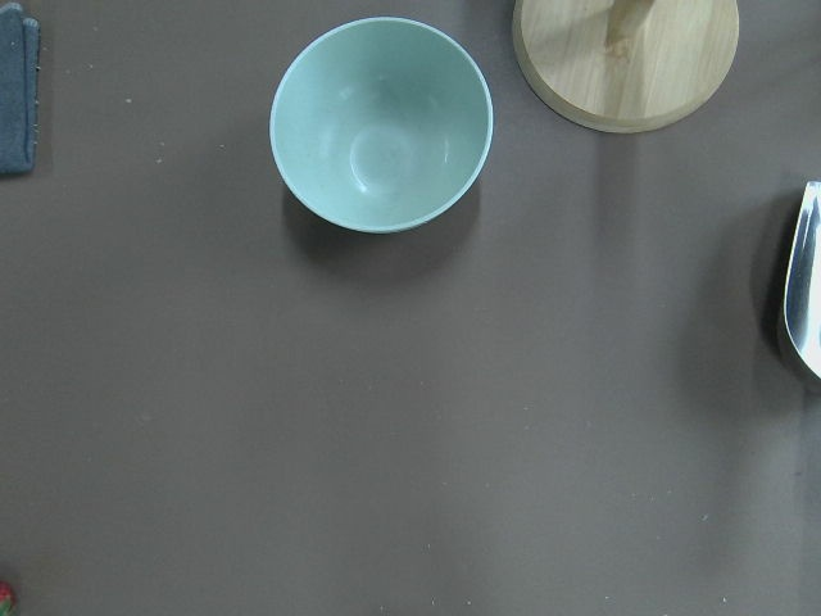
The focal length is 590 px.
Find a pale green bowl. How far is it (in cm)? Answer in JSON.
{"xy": [382, 109], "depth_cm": 40.2}
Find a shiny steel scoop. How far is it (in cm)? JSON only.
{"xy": [802, 289], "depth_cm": 35.2}
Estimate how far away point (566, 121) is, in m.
0.406
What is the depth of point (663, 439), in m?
0.376
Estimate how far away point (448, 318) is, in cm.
39.5
